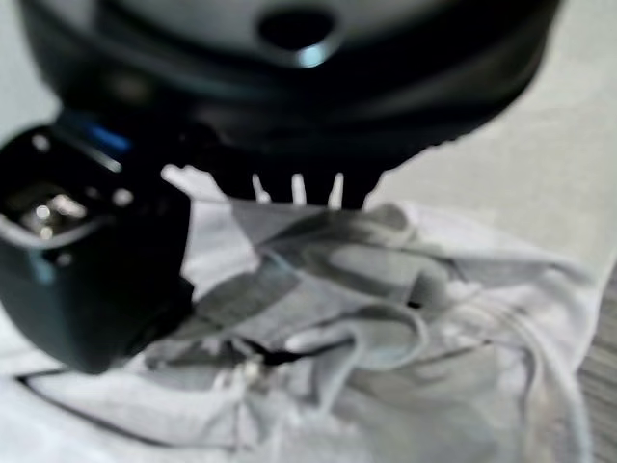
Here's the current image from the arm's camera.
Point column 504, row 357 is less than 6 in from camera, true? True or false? True
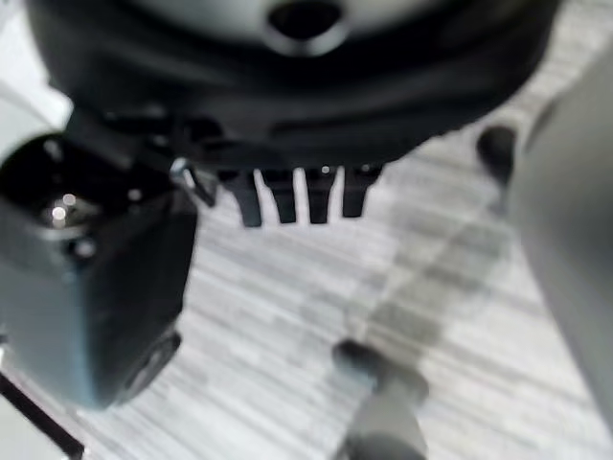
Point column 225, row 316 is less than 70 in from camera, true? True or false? True
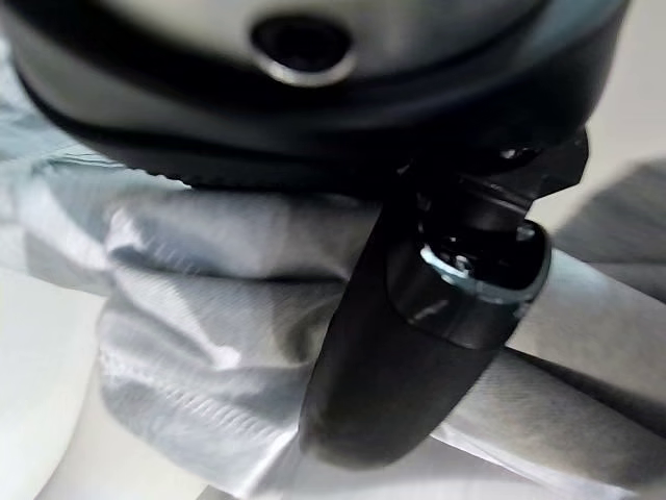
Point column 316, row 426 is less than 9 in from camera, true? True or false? True
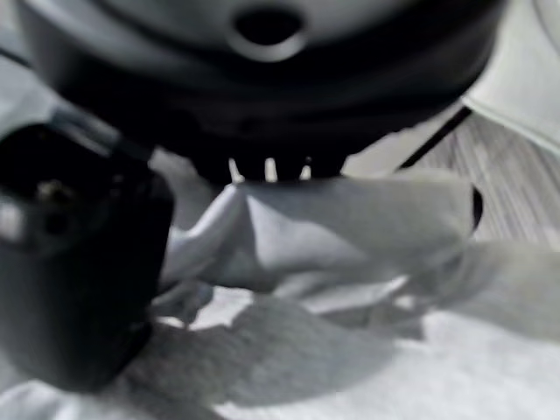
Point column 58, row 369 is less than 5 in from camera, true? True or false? True
